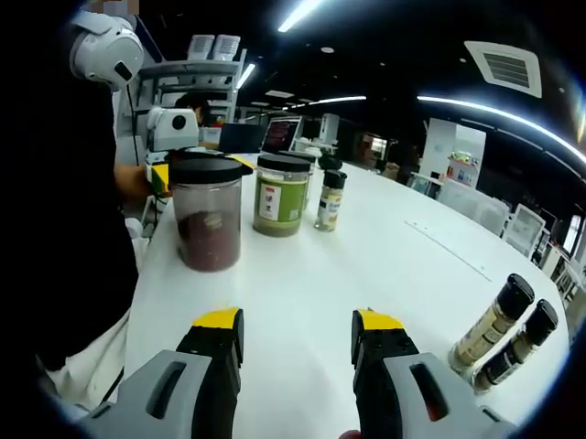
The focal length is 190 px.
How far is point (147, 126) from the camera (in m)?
0.206
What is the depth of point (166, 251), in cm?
22.3
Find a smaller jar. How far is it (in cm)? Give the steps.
Pixel: (281, 174)
Opposite edges: (256, 193), (304, 198)
Span in the image = √((304 − 256)² + (198 − 193)²) = 48 px
True span ≈ 7.4 cm
Distance from the camera = focal length × true span ÷ span in the image = 190 × 7.4 ÷ 48 = 29.3 cm
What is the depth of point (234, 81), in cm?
184.4
